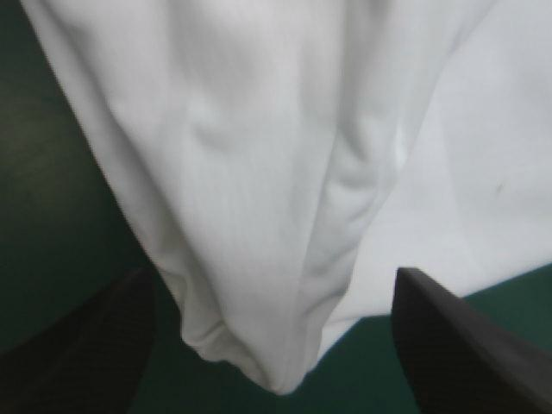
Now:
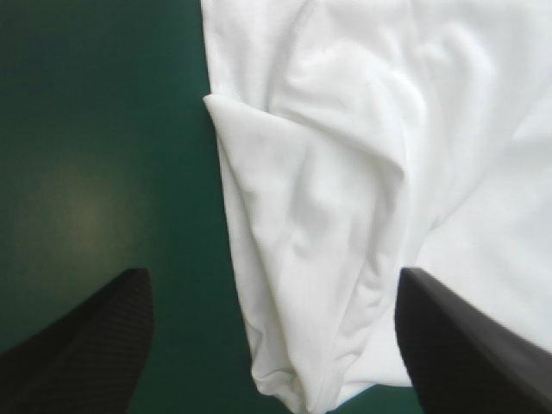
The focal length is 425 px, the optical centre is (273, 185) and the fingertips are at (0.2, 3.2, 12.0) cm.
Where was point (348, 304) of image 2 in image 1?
[314, 221]
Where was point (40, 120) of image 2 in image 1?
out of view
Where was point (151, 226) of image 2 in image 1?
out of view
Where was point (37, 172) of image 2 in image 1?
out of view
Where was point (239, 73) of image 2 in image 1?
out of view
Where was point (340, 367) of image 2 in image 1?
[315, 322]
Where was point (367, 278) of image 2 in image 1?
[345, 167]
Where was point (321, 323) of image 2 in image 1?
[272, 262]
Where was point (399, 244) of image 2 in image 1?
[400, 91]
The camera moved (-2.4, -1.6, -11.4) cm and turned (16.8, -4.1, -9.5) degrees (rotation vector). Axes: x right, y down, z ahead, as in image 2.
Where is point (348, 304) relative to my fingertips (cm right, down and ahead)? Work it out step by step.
Match in image 1: (314, 221)
Lens distortion: small
Without the rotation = (314, 221) rotated by (-16.8, 4.1, 9.5) degrees = (331, 364)
Disparity in y = 364 - 304 = 60 px
Pixels from centre = 364 - 185 = 179 px
Depth = (focal length · move down - pixels from centre · move ahead) / disparity = (425 · (-1.6) - 179 · (-11.4)) / 60 = (-680 - (-2040.6)) / 60 = 1360.6 / 60 = 22.7 cm
Right of the camera = (x - centre x) · depth / focal length = (348 - 273) · 22.7 / 425 = 4.0 cm
Down from the camera = (y - centre y) · depth / focal length = (304 - 185) · 22.7 / 425 = 6.4 cm
From the fingertips = (right, down, depth) - fingertips = (4.0, 6.4, 22.7) - (0.2, 3.2, 12.0) = (3.8, 3.2, 10.7) cm
Would the fingertips close on that exact spot? no
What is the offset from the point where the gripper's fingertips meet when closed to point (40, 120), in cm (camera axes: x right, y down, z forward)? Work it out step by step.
Match in image 1: out of view, so can't triangulate
Depth ≈ 24.1 cm
Right of the camera ≈ -13.0 cm
Down from the camera ≈ -3.7 cm
From the fingertips = (right, down, depth) - fingertips = (-13.0, -3.7, 24.1) - (0.2, 3.2, 12.0) = (-13.2, -6.9, 12.1) cm
Would the fingertips close on that exact spot? no
